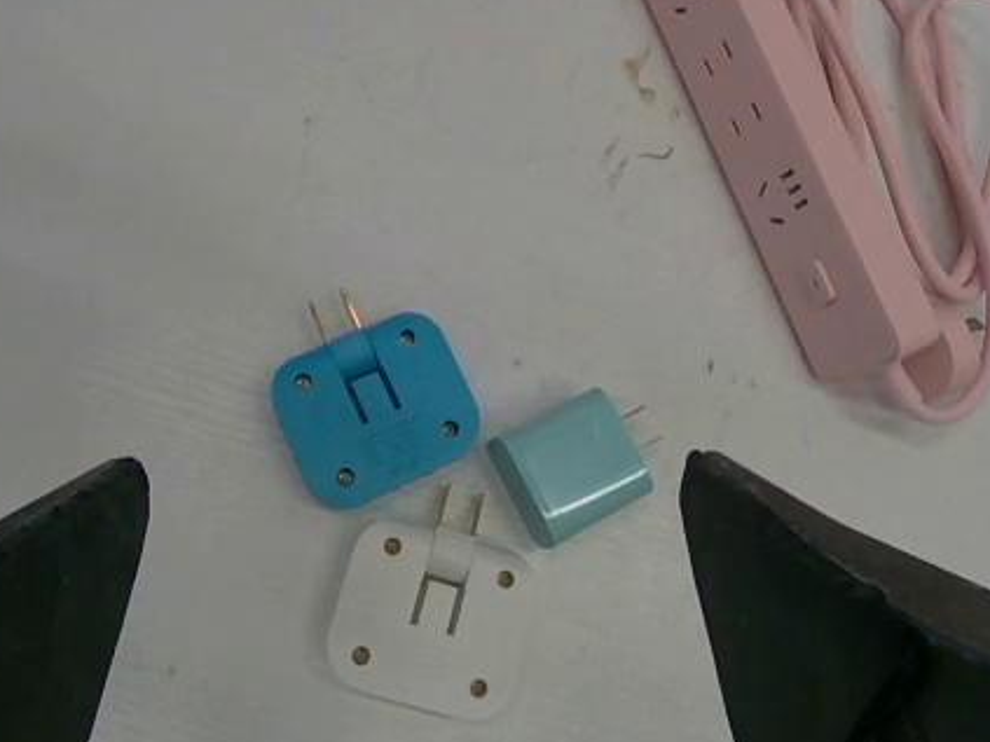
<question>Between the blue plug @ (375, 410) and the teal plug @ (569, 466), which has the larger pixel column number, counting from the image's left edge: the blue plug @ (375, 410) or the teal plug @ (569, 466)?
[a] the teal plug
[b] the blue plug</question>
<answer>a</answer>
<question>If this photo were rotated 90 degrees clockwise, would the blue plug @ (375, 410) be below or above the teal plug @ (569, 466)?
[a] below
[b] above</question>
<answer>b</answer>
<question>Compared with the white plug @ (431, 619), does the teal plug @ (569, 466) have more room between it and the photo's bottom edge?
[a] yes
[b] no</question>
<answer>a</answer>
